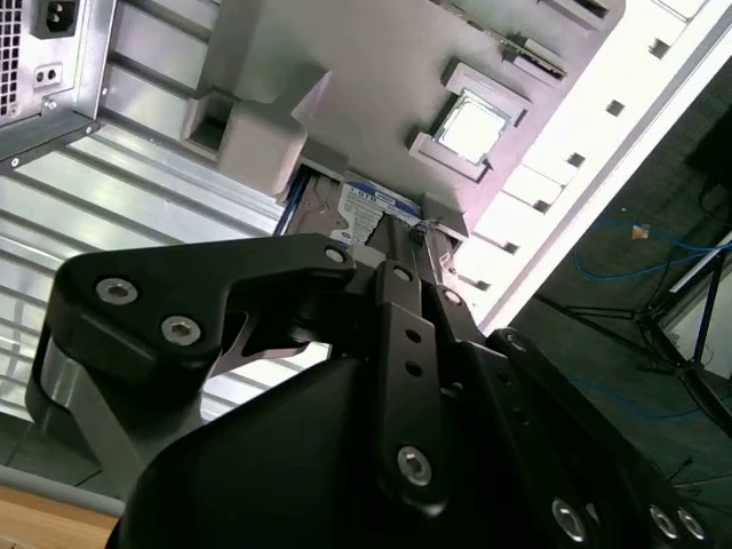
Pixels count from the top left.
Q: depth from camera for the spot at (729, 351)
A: 121 cm
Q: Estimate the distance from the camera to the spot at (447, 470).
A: 7 cm
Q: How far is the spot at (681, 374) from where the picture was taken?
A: 105 cm
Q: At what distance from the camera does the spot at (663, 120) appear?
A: 30 cm
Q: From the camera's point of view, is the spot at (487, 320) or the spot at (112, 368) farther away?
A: the spot at (487, 320)
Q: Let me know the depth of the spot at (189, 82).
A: 30 cm
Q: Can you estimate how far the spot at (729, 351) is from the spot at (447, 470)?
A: 152 cm
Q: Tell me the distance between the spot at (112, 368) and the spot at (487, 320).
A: 36 cm
